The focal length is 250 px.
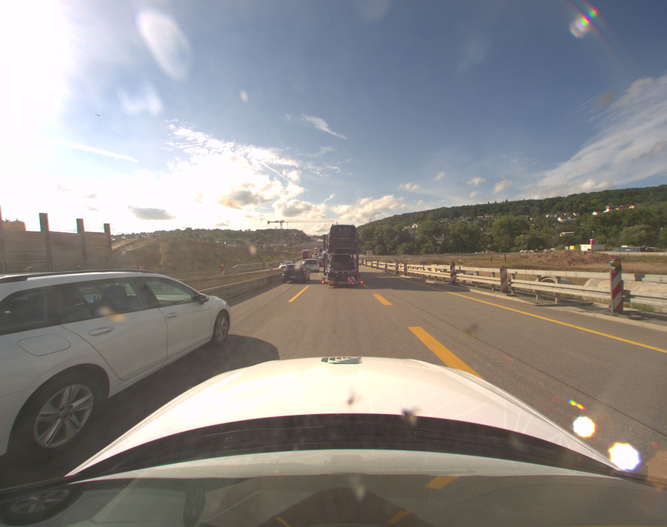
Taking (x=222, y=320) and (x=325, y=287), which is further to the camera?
(x=325, y=287)

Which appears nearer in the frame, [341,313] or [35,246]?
[341,313]

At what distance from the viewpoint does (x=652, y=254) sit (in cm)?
6721

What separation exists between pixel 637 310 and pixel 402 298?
6768 mm

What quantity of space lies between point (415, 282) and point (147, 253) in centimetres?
2974

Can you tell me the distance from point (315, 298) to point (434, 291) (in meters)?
6.16

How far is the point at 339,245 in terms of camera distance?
49.7 feet

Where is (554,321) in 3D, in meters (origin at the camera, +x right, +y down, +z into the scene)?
(5.41, 1.46, 6.23)

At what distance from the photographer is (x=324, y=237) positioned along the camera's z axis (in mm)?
18044

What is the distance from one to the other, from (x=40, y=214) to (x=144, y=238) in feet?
48.9

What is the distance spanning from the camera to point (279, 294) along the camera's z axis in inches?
473

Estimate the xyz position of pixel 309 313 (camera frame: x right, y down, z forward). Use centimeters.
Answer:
(-86, 153, 748)

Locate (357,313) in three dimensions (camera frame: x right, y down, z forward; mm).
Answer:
(569, 1505, 7428)

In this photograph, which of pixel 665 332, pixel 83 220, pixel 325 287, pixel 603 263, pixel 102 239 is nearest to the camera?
pixel 665 332

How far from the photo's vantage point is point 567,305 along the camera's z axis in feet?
28.5

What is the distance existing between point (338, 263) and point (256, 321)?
892cm

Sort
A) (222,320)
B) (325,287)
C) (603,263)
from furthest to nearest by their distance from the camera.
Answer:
(603,263) → (325,287) → (222,320)

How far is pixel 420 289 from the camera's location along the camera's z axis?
1334 cm

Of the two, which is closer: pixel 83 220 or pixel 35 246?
pixel 35 246

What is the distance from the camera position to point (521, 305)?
8.58 m

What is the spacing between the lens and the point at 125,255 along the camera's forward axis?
25.6m

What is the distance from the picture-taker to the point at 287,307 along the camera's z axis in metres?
8.57

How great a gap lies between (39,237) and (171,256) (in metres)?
11.0
